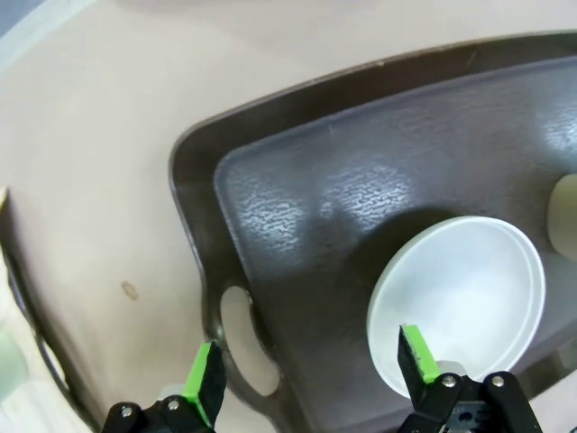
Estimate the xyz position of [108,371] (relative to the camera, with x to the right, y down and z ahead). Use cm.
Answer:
(-13.7, 11.6, 21.4)

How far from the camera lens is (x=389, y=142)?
0.20 m

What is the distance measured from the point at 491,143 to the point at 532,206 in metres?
0.06

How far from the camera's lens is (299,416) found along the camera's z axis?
0.748ft

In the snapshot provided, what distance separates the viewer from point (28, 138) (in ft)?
0.60

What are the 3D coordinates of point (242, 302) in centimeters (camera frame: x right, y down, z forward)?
(-2.7, 5.2, 21.1)

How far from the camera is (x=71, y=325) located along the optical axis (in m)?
0.21

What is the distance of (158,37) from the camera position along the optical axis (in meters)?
0.18

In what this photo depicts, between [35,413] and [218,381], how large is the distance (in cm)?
24.8

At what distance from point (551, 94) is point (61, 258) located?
412 millimetres

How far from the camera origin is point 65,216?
0.20 m

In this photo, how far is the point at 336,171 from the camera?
0.20m

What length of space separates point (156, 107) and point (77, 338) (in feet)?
0.60

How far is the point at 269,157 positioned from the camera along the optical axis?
199 mm
